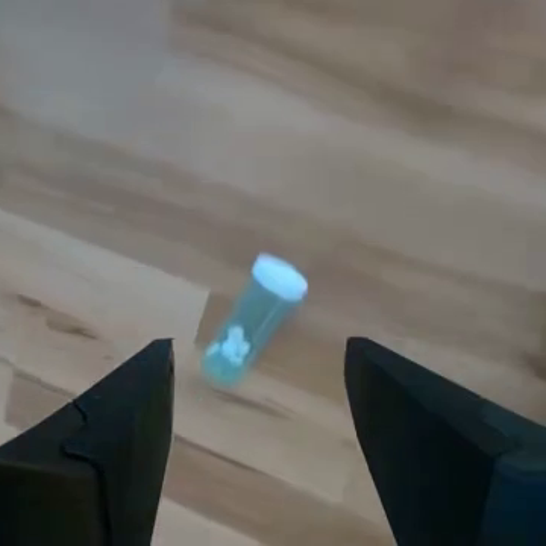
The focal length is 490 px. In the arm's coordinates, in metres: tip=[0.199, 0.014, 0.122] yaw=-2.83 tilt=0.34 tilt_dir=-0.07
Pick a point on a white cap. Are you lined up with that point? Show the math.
White cap: at (276, 273)
Spot straight below the gripper: (332, 247)
Gap right in the picture ≈ -0.026 m
Gap up in the picture ≈ -0.014 m
Picture right, in the arm's axes = (cos(yaw), sin(yaw)) = (cos(-2.83), sin(-2.83)) = (-0.952, -0.307)
Picture up, in the arm's axes = (-sin(yaw), cos(yaw)) = (0.307, -0.952)
Move = gap right × picture right + gap up × picture up = -0.026 × (-0.952, -0.307) + (-0.014) × (0.307, -0.952) = (0.020, 0.021) m
New position = tip + move = (0.199, 0.014) + (0.020, 0.021) = (0.219, 0.035) m
Length of the move = √(0.020² + 0.021²) = 0.029 m
Lined up (within 0.02 m)? 0.029 ≥ 0.02, so no
